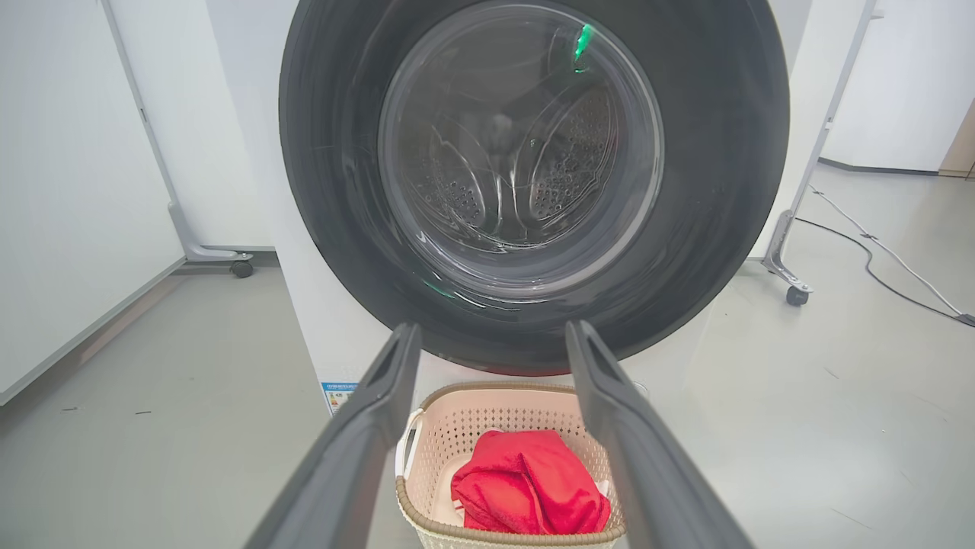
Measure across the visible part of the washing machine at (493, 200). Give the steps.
Real size ~ 49.6 cm
Edge pixels: (263, 200), (772, 200)
Size in the image = 772 - 263 = 509 px
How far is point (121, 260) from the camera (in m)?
0.775
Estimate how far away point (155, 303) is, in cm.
91.5
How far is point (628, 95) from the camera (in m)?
0.356
